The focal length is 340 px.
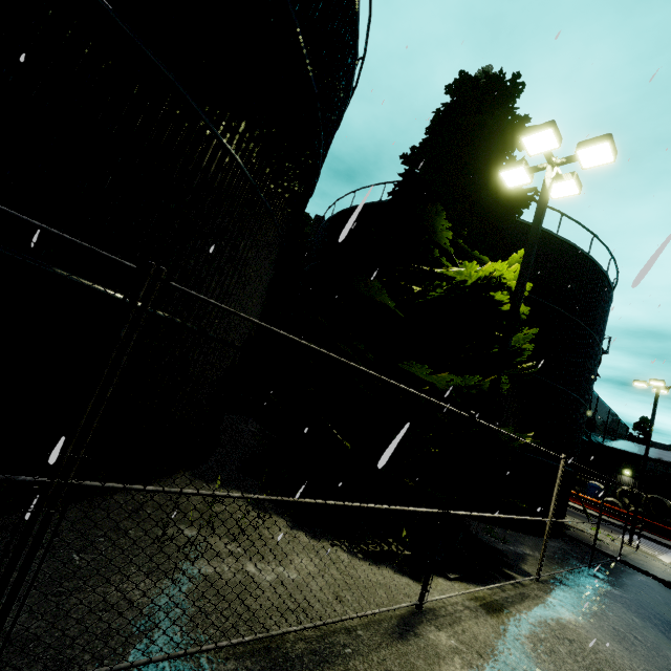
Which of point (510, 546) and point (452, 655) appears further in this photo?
point (510, 546)

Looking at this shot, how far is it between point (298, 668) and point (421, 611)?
8.68ft

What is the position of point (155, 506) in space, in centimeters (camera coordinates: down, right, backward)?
(281, -294, -549)

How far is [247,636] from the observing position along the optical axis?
354cm

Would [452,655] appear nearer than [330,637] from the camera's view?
No

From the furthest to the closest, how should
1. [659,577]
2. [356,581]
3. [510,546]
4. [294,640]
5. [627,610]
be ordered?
1. [659,577]
2. [510,546]
3. [627,610]
4. [356,581]
5. [294,640]

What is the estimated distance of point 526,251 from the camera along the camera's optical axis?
8086 millimetres

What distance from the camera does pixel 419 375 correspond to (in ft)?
26.0

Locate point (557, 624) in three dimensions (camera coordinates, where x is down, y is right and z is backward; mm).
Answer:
(5536, 4250, -6430)

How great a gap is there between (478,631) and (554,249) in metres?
14.4

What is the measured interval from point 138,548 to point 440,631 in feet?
14.3

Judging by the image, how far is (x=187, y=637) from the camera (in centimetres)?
328

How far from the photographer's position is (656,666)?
21.5 ft

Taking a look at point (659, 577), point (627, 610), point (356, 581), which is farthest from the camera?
point (659, 577)

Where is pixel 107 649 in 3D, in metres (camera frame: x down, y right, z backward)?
(2.70, -1.96, -2.89)

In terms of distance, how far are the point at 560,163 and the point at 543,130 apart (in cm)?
118

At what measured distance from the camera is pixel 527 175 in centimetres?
901

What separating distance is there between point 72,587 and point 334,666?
283 cm

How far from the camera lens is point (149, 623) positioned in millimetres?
3291

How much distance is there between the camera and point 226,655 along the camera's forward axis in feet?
10.6

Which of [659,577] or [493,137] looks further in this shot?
[659,577]

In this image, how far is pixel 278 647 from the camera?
355cm

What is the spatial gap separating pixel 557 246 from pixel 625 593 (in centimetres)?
1240
